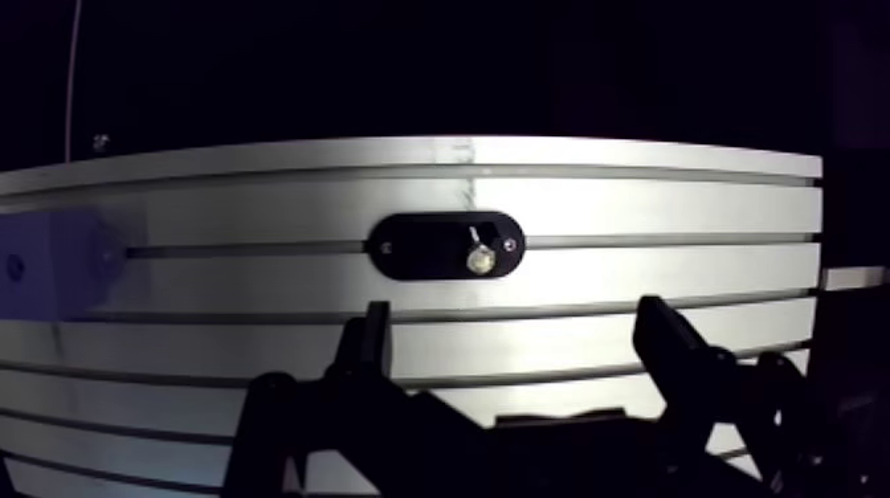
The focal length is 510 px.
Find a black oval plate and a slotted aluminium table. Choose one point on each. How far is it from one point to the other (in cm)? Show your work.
Black oval plate: at (416, 248), depth ≈ 33.6 cm
Slotted aluminium table: at (623, 200), depth ≈ 34.8 cm
Gap in the image plane ≈ 15.3 cm
Depth gap = 34.8 - 33.6 = 1.2 cm
Straight-line distance = √(gap in the image plane² + depth gap²) = √(15.3² + 1.2²) = 15.3 cm
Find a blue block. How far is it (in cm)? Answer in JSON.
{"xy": [47, 260], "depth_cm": 26.7}
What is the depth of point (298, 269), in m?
0.346
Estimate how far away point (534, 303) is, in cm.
35.4
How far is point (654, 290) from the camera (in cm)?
35.7
